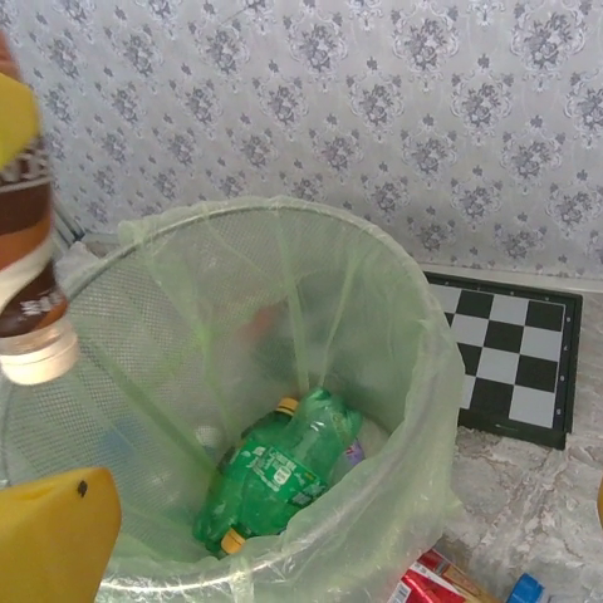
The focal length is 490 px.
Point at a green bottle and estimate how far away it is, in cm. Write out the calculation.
Pixel: (216, 515)
Edge pixels: (201, 540), (270, 412)
Size in pixels = √((270 − 201)² + (540 − 412)²) = 145 px
Real size ≈ 14.0 cm
Depth = focal length × real size / size in pixels = 490 × 14.0 / 145 = 47.3 cm
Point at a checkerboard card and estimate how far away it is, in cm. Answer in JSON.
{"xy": [515, 332], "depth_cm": 55.3}
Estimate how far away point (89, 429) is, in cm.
34.3
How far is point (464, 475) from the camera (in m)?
0.496
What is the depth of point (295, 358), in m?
0.499
